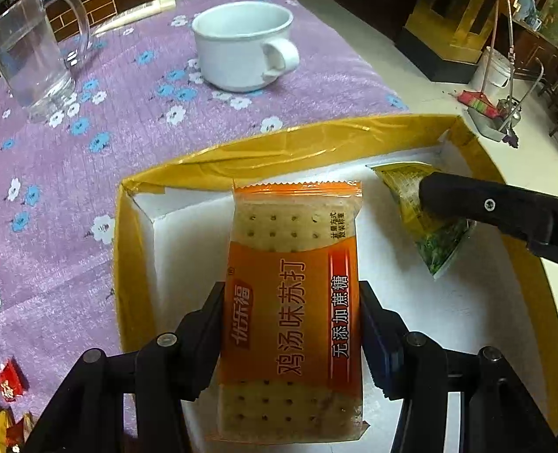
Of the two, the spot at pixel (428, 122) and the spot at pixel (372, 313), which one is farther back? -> The spot at pixel (428, 122)
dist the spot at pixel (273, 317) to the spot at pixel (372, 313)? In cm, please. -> Roughly 3.7 cm
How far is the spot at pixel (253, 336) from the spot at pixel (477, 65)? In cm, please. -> Roughly 233.2 cm
